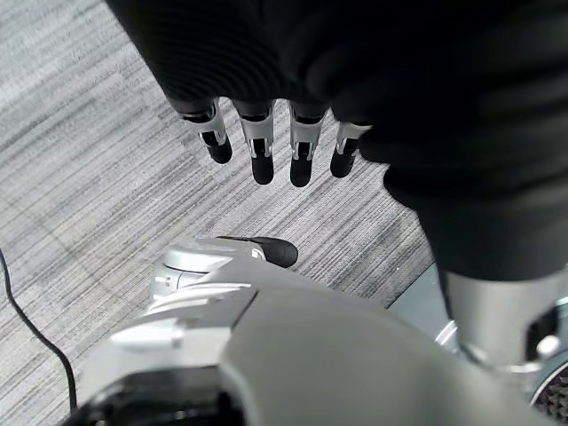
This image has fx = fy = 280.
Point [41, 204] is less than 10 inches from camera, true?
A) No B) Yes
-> A
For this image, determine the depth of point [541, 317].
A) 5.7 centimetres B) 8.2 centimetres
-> B
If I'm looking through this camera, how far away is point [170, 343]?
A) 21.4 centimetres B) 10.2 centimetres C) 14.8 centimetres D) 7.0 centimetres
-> B
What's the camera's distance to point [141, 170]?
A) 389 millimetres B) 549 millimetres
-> B
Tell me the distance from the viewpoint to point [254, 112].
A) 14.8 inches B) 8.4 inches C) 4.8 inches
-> C
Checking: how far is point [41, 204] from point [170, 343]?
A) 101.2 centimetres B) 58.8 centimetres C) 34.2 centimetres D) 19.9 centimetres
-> B
